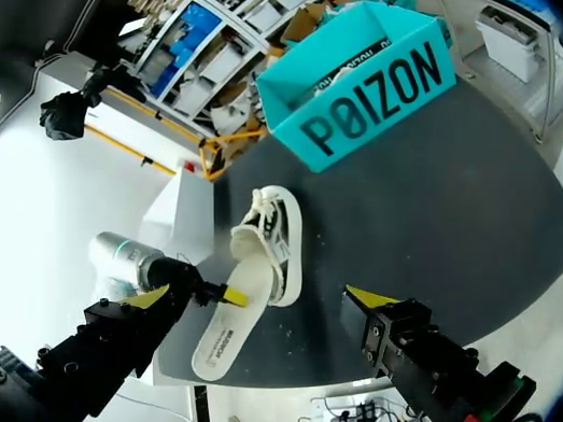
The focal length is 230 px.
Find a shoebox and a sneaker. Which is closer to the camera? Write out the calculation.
Shoebox: at (371, 66), depth ≈ 27.9 cm
Sneaker: at (269, 230), depth ≈ 40.7 cm
Depths: 27.9 < 40.7
Closer: shoebox
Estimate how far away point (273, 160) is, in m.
0.62
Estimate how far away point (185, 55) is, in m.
1.73
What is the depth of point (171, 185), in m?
0.80
